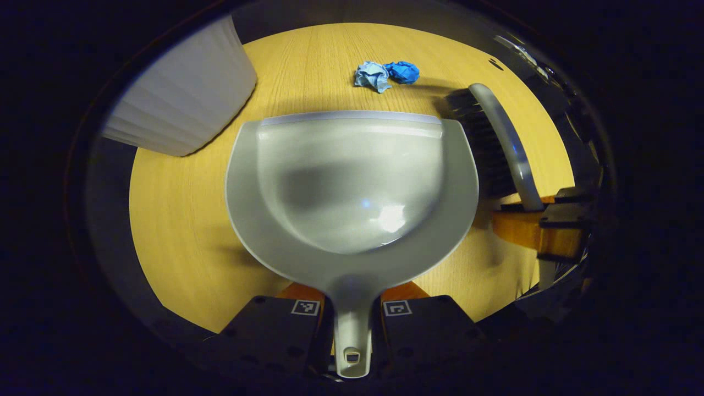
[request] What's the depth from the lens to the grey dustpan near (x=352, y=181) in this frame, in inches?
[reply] Estimated at 5.2 in.
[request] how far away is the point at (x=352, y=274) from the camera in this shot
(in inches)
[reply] About 4.3 in.
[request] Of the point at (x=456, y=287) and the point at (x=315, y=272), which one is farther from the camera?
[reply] I'd go with the point at (x=456, y=287).
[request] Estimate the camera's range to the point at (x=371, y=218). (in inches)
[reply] Its depth is about 5.2 in.
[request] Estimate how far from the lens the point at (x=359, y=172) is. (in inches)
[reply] Around 5.2 in.
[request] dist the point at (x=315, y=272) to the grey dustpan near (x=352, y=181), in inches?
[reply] It's about 3.1 in.
